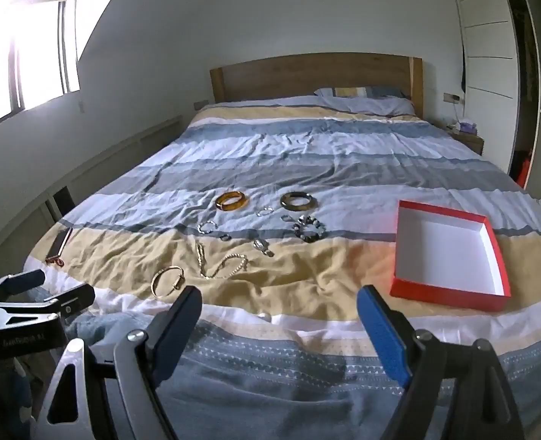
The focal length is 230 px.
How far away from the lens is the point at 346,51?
4.860 ft

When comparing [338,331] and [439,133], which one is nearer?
[338,331]

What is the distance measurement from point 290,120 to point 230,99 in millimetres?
900

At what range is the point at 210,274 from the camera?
1.194ft

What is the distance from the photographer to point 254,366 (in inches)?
8.24

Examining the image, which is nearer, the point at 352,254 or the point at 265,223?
the point at 352,254

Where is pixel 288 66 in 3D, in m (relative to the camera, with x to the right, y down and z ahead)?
(0.137, -1.284, 1.634)

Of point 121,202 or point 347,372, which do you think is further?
point 121,202

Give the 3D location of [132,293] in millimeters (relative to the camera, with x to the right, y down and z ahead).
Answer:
(-248, 129, 349)

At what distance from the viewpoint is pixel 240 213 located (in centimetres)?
51.4

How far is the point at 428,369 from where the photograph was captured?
0.158ft

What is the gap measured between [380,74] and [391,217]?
5.610 feet

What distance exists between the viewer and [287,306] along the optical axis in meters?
0.293

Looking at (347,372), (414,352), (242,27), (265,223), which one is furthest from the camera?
(242,27)

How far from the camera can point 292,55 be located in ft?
5.187

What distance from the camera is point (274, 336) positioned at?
23.9 cm

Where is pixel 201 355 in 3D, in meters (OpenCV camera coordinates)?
(-0.080, 0.151, 0.222)

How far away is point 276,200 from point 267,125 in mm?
901

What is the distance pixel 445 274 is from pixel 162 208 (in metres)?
0.658

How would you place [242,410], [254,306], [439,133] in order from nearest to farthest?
[242,410] < [254,306] < [439,133]

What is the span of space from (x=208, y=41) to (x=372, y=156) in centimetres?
195.9

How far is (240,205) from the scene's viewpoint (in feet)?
1.769

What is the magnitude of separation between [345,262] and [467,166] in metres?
0.662
